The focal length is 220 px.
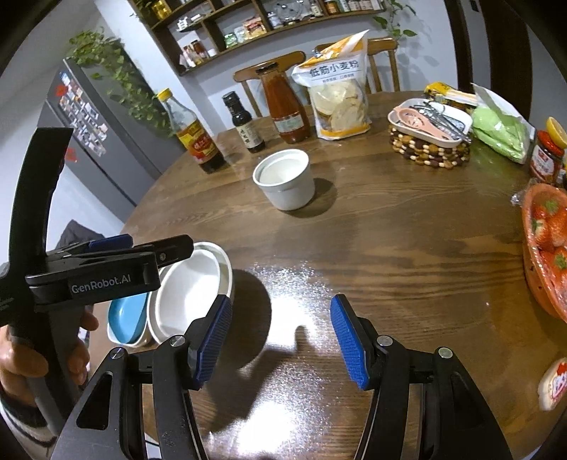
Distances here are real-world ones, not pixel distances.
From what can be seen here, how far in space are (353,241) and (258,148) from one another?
0.34 metres

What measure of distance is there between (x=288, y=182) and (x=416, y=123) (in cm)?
25.7

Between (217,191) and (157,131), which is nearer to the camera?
(217,191)

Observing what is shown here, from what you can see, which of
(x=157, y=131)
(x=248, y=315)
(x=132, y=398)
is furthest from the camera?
(x=157, y=131)

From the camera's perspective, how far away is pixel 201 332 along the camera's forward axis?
8.4 cm

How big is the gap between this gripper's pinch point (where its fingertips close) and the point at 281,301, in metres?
0.13

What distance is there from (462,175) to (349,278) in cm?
25.6

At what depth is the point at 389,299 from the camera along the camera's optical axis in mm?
204

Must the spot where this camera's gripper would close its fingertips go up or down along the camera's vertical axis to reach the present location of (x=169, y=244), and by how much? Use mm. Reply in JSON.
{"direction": "up", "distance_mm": 35}

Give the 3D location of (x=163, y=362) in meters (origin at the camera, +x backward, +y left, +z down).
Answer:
(-0.063, 0.044, 0.045)

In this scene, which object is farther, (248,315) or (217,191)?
(217,191)

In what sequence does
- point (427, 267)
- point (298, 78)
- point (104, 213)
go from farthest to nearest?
point (104, 213) → point (298, 78) → point (427, 267)

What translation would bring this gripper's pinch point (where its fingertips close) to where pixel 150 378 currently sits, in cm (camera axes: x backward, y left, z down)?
(6.6, 5.3, 1.8)

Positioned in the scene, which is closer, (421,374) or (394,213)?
(421,374)

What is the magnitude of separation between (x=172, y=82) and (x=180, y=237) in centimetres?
149.6

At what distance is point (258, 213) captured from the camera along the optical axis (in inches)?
14.01

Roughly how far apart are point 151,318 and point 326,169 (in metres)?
0.36

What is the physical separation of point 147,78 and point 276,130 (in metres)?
1.28

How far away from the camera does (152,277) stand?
0.10m

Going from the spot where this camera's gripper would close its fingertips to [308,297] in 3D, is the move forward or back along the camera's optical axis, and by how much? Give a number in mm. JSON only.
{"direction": "forward", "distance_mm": 112}

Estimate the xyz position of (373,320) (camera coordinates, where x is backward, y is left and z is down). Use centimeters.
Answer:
(-20.0, -9.4, 8.0)

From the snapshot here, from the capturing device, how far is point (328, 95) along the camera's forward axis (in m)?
0.33

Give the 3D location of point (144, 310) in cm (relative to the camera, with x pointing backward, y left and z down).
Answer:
(-27.6, 21.1, 10.6)

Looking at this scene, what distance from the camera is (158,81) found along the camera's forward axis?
3.252 feet

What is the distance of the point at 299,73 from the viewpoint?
31.0 cm

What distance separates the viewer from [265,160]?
32.5cm

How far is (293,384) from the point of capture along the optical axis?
7.43 inches
